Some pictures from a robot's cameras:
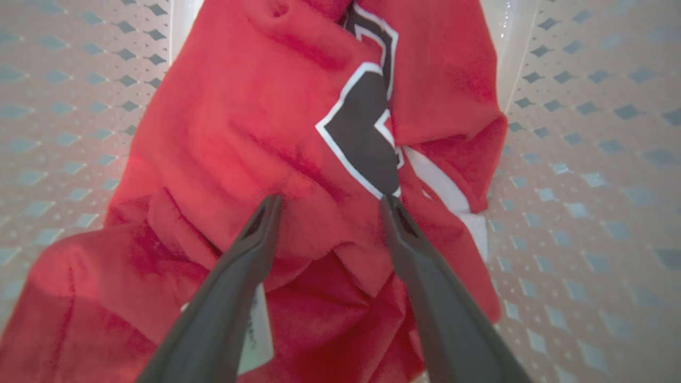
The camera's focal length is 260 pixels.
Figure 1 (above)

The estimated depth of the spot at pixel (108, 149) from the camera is 5.1 in.
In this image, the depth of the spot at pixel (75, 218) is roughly 4.5 in.
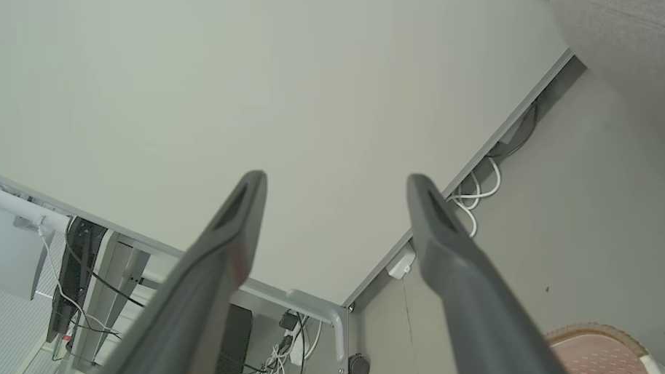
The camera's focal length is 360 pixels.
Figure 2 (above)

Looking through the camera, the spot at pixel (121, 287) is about 48.2 in away.
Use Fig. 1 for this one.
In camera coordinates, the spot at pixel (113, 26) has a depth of 4.7 in.
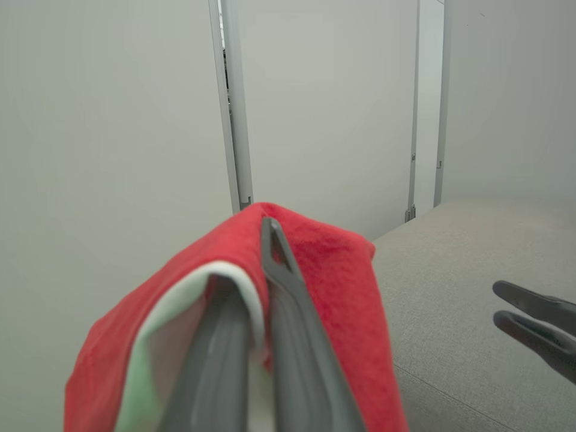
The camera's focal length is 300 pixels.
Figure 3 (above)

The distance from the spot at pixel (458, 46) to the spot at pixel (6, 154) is 55.4 in.
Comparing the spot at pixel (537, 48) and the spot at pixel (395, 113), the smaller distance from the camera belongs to the spot at pixel (537, 48).
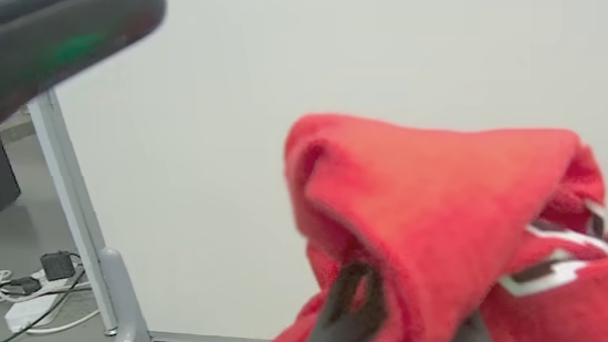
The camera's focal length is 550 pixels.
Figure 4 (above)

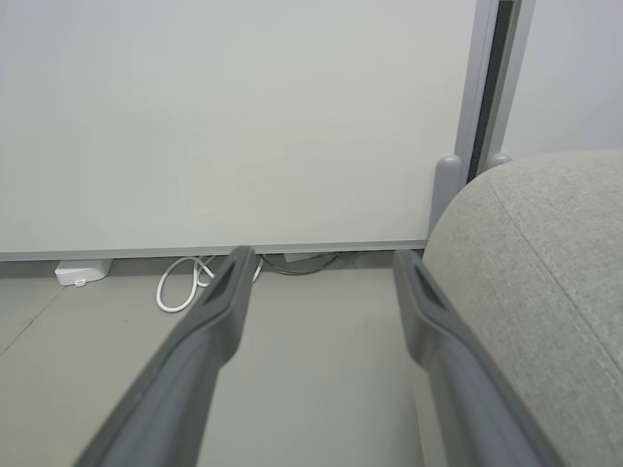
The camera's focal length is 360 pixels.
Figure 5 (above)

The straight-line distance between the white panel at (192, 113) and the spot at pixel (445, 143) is 15.4 in.
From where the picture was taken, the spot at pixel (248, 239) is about 26.1 in away.
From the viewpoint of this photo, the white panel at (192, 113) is 21.2 in away.
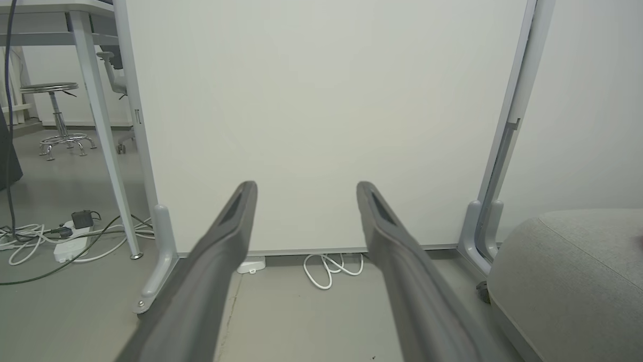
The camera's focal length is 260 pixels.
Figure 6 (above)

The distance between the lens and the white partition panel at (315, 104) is 26.3 in.
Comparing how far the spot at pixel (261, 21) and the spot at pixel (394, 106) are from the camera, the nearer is the spot at pixel (261, 21).
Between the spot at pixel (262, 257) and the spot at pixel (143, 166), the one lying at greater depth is the spot at pixel (262, 257).
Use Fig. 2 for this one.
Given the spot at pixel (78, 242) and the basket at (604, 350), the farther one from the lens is the spot at pixel (78, 242).
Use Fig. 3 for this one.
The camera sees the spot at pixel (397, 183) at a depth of 56.6 in.
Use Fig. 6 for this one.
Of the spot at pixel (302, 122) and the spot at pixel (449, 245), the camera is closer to the spot at pixel (302, 122).
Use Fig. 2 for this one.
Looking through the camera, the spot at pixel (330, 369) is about 45.6 in away.
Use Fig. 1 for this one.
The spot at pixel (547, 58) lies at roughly 4.1 in from the camera.
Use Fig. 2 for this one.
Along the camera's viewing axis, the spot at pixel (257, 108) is 29.1 in out.
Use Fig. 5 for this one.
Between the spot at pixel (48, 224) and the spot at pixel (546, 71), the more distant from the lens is the spot at pixel (48, 224).
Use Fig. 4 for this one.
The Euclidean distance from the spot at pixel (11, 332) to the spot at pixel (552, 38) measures 48.2 in.
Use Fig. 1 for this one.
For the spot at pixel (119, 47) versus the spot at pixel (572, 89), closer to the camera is the spot at pixel (572, 89).
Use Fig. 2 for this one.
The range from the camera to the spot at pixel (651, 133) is 21.0 in.
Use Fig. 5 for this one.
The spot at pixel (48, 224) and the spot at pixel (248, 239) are 14.6 in apart.
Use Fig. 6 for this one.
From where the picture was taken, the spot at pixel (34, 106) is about 104.6 in away.
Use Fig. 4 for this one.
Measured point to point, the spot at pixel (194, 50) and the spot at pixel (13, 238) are 58.0 in apart.
